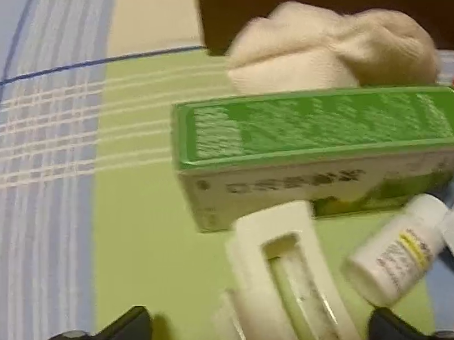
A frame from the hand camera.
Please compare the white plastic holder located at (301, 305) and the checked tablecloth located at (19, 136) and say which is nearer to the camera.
the white plastic holder
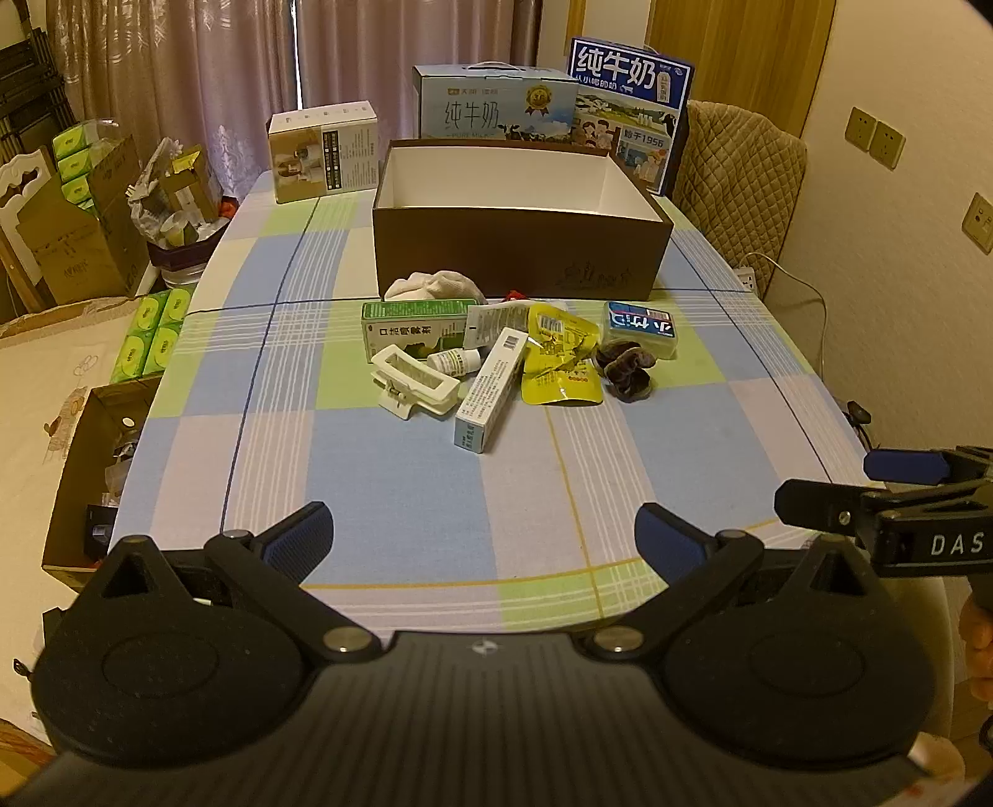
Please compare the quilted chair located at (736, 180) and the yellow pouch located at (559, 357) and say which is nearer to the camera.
the yellow pouch
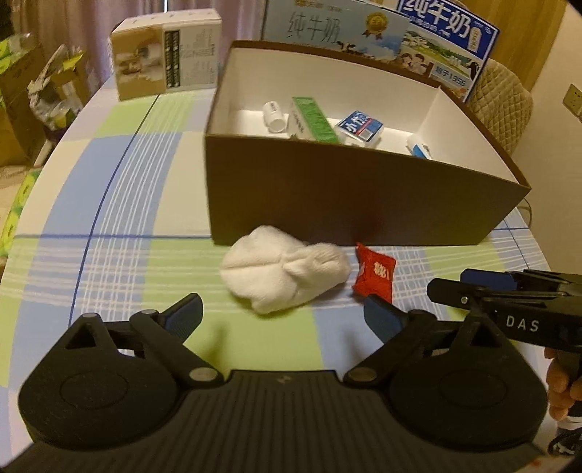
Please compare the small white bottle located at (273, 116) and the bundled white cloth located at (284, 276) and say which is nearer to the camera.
the bundled white cloth
